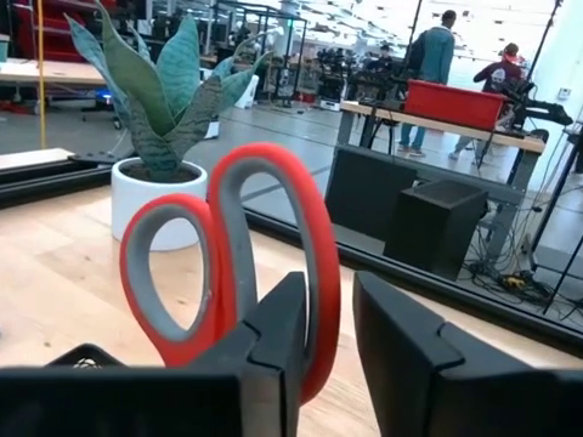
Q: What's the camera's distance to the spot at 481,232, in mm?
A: 2503 millimetres from the camera.
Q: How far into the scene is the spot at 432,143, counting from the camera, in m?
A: About 2.870 metres from the camera.
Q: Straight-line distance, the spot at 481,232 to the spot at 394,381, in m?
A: Somewhere around 2.708 metres.
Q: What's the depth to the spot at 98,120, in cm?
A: 420.5 centimetres from the camera.
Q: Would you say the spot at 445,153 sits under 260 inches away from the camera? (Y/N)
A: Y
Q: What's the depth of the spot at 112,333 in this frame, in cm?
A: It's 28.6 centimetres away.
